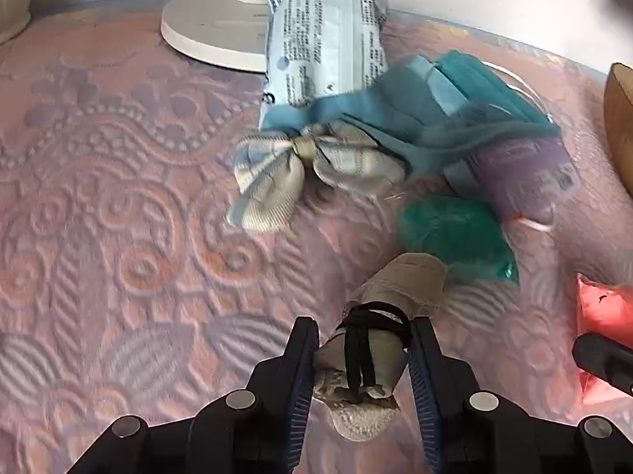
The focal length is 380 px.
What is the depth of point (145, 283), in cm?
13.3
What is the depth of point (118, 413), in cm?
10.3
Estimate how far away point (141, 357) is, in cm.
11.7
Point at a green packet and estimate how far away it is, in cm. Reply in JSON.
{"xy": [455, 237], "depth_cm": 16.5}
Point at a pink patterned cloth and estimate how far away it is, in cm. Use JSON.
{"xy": [53, 200], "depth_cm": 13.4}
